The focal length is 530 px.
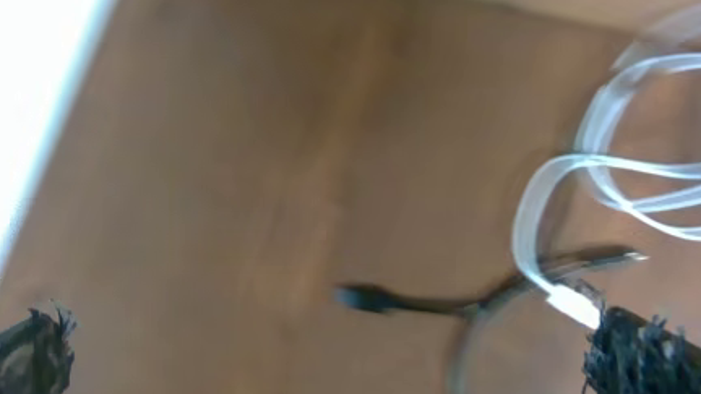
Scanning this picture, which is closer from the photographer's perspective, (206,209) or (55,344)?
(55,344)

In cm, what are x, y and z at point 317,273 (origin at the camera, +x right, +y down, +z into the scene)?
(-2.6, 5.7, 40.1)

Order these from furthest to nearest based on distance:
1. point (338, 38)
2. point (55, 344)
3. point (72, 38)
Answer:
point (72, 38)
point (338, 38)
point (55, 344)

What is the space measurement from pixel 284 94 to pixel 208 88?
0.269 ft

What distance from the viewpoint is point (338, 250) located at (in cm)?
39.8

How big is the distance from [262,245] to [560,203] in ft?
0.73

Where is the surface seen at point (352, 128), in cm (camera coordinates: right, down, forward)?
(0.1, -5.3, 40.7)

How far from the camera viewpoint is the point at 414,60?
0.40 meters

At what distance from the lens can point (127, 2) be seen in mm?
525

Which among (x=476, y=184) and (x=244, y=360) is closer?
(x=476, y=184)

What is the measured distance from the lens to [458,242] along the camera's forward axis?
36.5cm

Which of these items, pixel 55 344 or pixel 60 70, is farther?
pixel 60 70

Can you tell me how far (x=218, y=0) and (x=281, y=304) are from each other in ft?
0.93

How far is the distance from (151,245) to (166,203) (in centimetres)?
4.0

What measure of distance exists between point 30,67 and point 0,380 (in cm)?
51.8

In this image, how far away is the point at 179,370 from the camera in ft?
1.43

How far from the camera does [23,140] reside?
0.52 meters

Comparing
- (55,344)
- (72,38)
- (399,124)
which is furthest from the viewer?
(72,38)

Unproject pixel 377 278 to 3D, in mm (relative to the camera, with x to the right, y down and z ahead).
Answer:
(19, 58, 383)

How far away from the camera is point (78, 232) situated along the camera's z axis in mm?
503

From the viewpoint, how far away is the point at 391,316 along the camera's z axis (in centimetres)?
37.5

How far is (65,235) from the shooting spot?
0.51 m

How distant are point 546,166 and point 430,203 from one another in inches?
3.12
